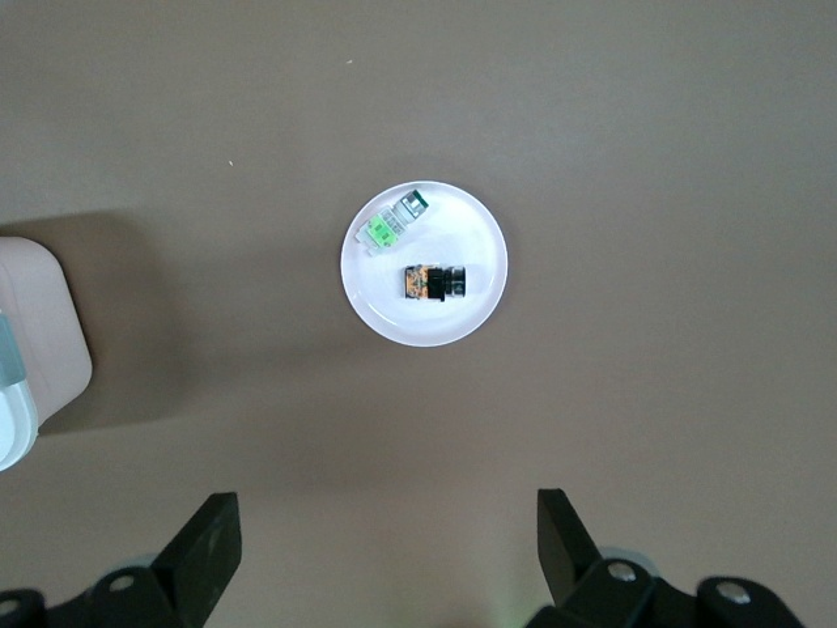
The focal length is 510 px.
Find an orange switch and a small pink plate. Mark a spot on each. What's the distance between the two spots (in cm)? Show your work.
Orange switch: pixel (434, 280), depth ~ 55.2 cm
Small pink plate: pixel (458, 321), depth ~ 58.4 cm
Offset across the image ~ 5.2 cm
Depth offset = 58.4 - 55.2 = 3.2 cm
Distance = sqrt(offset across the image**2 + depth offset**2) = sqrt(5.2**2 + 3.2**2) = 6.1 cm
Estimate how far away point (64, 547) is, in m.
0.673
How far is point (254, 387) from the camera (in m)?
0.614
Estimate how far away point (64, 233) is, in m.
0.571
